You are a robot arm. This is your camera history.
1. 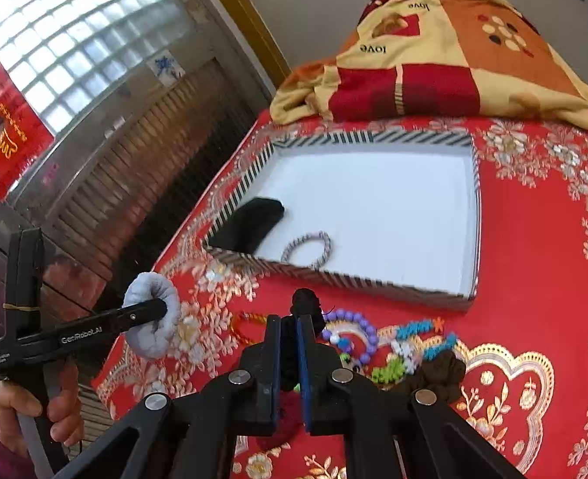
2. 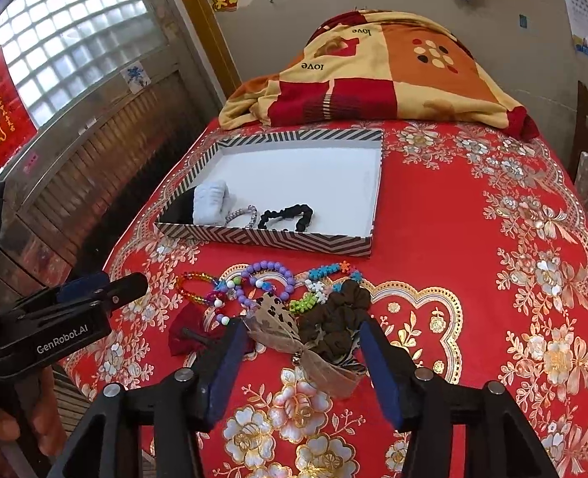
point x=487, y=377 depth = 16.0 cm
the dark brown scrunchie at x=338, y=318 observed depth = 22.0 cm
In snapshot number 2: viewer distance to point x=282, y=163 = 43.1 cm
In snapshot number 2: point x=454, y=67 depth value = 42.6 cm
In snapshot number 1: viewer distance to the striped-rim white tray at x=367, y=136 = 36.1 cm
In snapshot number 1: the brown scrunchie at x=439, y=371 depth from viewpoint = 16.3 cm
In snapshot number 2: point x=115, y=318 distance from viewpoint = 32.0 cm
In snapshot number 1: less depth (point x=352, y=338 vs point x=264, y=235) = point x=352, y=338
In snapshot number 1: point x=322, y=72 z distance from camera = 48.3 cm
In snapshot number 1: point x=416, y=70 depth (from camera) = 37.2 cm
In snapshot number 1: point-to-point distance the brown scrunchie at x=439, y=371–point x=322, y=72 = 55.1 cm
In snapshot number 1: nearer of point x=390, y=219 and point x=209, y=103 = point x=390, y=219
